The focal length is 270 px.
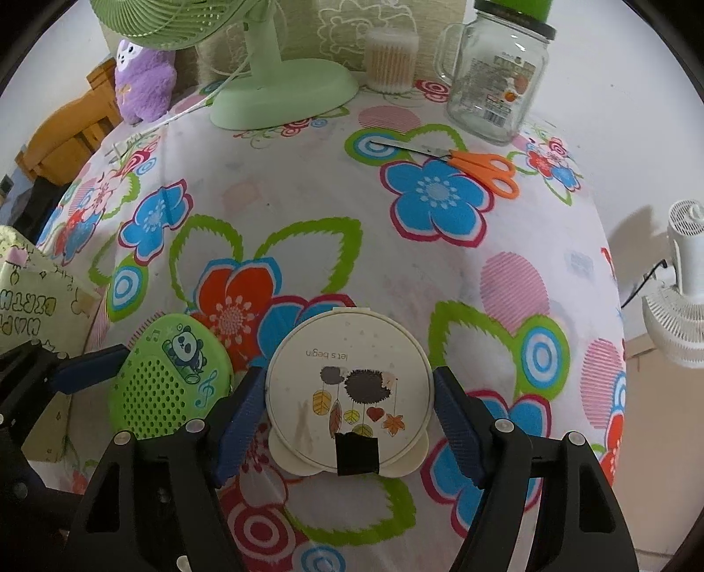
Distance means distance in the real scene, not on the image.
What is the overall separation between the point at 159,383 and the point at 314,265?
0.109 meters

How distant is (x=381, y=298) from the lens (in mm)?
143

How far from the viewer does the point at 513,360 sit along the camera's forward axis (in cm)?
12.8

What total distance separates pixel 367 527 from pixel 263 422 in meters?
0.075

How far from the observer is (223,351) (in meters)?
0.120

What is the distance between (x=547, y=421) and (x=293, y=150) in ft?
0.853

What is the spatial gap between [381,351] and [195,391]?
0.297 feet

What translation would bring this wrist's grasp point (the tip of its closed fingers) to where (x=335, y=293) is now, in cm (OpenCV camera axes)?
(-0.8, -4.0, 1.5)

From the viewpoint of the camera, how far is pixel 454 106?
19.5 cm

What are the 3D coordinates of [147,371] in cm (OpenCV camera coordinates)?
(-11.0, 3.8, 11.3)

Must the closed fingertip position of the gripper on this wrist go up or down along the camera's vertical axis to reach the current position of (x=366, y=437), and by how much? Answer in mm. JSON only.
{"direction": "down", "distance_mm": 19}

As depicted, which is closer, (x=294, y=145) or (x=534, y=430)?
(x=534, y=430)

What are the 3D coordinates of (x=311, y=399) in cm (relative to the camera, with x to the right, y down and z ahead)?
(-1.6, 4.1, 10.8)

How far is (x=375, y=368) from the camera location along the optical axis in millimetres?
113

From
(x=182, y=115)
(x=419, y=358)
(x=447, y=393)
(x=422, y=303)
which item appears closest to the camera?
(x=447, y=393)

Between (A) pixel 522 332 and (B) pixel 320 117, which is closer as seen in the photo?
(A) pixel 522 332

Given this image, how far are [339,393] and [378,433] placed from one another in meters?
0.023

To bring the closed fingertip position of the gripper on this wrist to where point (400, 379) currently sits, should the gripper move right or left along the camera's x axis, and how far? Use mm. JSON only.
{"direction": "right", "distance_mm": 21}

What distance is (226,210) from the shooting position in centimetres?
16.9

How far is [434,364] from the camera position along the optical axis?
0.129 m

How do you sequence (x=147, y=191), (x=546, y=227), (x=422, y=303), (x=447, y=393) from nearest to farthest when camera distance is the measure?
(x=447, y=393) < (x=422, y=303) < (x=546, y=227) < (x=147, y=191)

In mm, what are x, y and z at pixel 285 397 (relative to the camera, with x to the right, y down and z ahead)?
(-27, 41, 108)

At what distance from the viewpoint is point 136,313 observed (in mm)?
141

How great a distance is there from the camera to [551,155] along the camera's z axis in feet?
0.660

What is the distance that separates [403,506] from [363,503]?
0.064 ft

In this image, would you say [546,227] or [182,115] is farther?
[182,115]

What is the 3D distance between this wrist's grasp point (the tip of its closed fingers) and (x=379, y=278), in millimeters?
54
